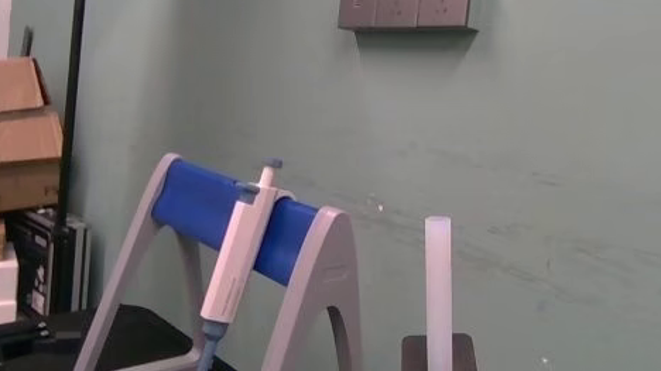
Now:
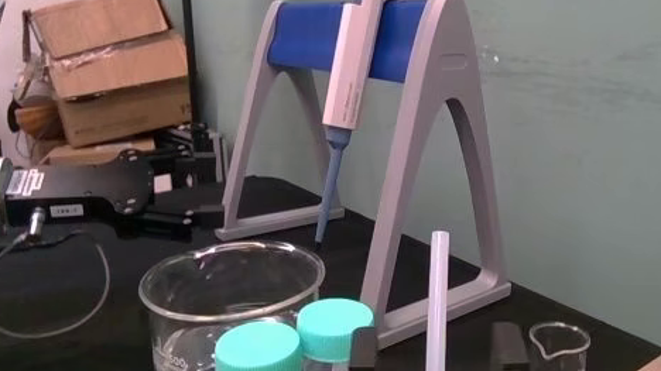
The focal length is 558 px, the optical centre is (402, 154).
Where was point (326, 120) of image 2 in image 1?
[205, 312]
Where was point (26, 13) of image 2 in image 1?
out of view
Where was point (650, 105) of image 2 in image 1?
[513, 278]
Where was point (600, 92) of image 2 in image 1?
[471, 258]
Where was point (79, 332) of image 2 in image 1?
out of view
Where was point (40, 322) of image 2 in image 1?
out of view
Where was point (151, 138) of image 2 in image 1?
[2, 220]
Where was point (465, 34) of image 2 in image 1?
[348, 247]
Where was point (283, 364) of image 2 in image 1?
out of view
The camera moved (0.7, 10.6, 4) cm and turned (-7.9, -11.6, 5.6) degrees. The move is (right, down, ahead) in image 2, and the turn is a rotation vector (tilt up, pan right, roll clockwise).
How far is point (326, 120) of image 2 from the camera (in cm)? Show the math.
In image 1: (205, 312)
Lens distortion: small
Without the rotation = (205, 312) rotated by (7.9, 11.6, -5.6) degrees = (340, 238)
Shift in y = 238 - 120 = 118 px
Pixels from centre = 238 - 154 = 84 px
Depth = (focal length * move down - pixels from centre * move ahead) / shift = (558 * 10.6 - 84 * 4) / 118 = (5914.8 - 336) / 118 = 5578.8 / 118 = 47.3 cm
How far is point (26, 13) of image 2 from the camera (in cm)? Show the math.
In image 1: out of view, so can't triangulate
Depth by eye: about 163.3 cm
